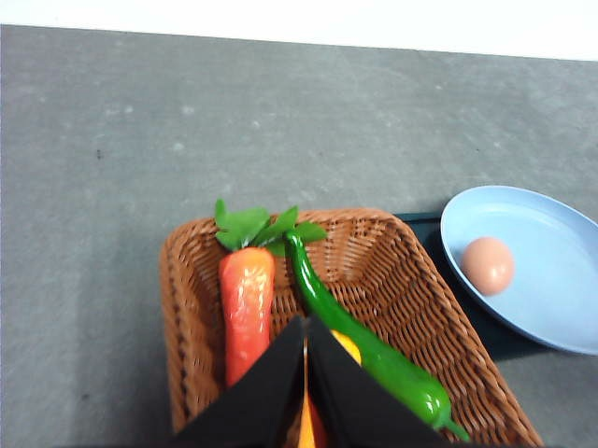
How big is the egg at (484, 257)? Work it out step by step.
Real size ~ 4.8 cm
Edge pixels: (472, 241), (505, 286)
Apparent size = sqrt((505 - 472)**2 + (286 - 241)**2) = 56 px
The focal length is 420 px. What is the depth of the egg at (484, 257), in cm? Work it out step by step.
Depth = focal length * real size / apparent size = 420 * 4.8 / 56 = 36.0 cm
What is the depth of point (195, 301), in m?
0.282
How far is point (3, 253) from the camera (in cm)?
33.8
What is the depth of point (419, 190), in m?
0.500
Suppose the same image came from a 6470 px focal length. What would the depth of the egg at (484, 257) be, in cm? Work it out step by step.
Depth = focal length * real size / apparent size = 6470 * 4.8 / 56 = 554.6 cm
